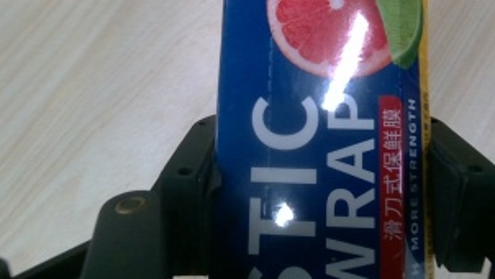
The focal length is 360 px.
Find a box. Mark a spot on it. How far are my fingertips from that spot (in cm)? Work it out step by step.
Where the fingertips would meet: at (312, 137), depth ~ 11.2 cm
Box: at (322, 250), depth ~ 6.7 cm
Forward = object depth - fingertip depth = 6.7 - 11.2 = -4.5 cm
Right of the fingertips ~ -0.2 cm
Down from the fingertips ~ 1.9 cm
Distance = sqrt(forward**2 + right**2 + down**2) = sqrt((-4.5)**2 + (-0.2)**2 + 1.9**2) = 4.9 cm
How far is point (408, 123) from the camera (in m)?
0.072
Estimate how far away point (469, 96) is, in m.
0.180
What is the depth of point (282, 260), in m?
0.068
